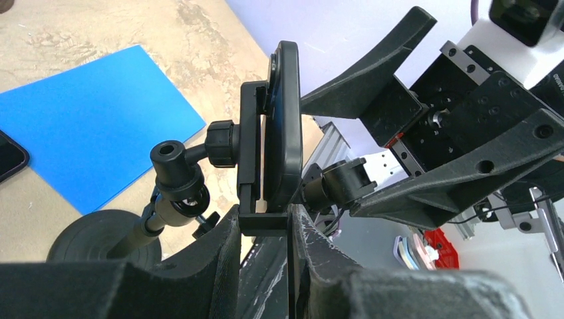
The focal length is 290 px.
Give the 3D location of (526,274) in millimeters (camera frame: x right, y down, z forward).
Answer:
(2003, 933, 2358)

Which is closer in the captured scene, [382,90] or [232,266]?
[232,266]

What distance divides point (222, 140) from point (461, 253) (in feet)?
10.810

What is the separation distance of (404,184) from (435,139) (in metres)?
0.077

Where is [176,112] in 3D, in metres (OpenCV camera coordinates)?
(-0.177, -0.080, 0.460)

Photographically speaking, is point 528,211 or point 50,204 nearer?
point 50,204

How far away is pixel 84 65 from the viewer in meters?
0.386

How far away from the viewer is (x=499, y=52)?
0.196m

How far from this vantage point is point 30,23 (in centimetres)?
36.4

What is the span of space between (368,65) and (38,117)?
368 mm

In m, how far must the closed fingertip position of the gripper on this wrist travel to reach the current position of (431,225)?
0.128

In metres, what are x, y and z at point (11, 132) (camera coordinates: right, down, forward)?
(-0.297, -0.032, 0.306)

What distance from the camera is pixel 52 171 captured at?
0.318 m

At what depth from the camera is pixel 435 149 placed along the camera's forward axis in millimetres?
227

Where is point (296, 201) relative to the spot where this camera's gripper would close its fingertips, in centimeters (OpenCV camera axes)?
(2.9, 5.4, 43.4)

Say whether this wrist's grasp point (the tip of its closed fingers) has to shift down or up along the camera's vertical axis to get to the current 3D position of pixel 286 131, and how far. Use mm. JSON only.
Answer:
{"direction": "up", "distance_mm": 37}

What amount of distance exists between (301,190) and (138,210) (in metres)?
0.321

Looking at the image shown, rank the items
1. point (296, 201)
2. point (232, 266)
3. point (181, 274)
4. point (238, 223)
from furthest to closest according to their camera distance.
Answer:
point (296, 201) → point (238, 223) → point (232, 266) → point (181, 274)

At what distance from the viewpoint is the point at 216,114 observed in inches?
21.00

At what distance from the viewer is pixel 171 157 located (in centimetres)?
15.2

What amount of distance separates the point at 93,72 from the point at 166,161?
1.111ft

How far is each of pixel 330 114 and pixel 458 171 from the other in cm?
11.1

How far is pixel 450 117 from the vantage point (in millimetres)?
206

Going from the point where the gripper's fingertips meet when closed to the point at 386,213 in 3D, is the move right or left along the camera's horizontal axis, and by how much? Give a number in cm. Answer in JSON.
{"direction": "right", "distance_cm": 7.4}

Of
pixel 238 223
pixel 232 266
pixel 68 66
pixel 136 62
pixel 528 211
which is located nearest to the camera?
pixel 232 266

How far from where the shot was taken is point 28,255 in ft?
0.915

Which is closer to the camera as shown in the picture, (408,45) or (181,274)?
(181,274)
